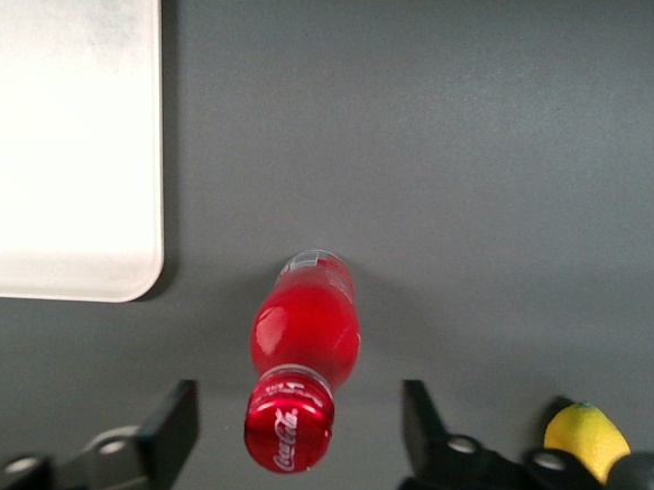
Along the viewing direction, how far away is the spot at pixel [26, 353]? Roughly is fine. 32 cm
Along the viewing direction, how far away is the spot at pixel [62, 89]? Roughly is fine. 29 cm
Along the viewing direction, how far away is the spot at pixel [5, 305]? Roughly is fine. 31 cm
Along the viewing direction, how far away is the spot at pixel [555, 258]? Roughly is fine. 31 cm
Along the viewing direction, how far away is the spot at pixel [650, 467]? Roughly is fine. 32 cm
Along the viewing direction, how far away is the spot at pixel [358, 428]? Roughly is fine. 33 cm
